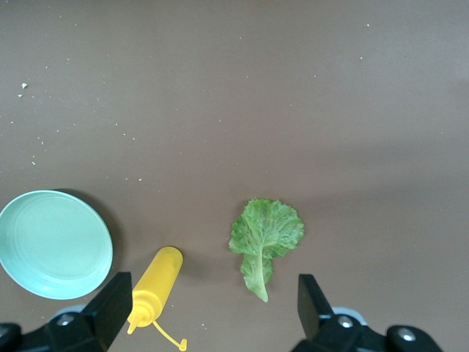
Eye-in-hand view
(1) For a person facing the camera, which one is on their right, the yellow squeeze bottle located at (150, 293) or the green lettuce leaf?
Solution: the yellow squeeze bottle
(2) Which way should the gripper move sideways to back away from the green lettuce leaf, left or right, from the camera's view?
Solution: left
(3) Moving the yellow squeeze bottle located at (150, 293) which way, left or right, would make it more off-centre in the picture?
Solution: left
